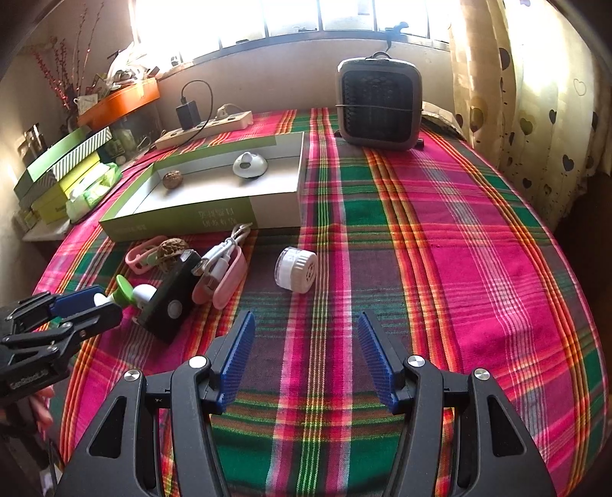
Measured in 3D, the distance from point column 271, row 69 to point column 275, row 445 is 69.9 centimeters.
The z-distance from the camera to point column 271, row 69 is 46.8 centimeters.
The distance between the camera and point column 275, row 445 comes out to 9.1 centimeters.
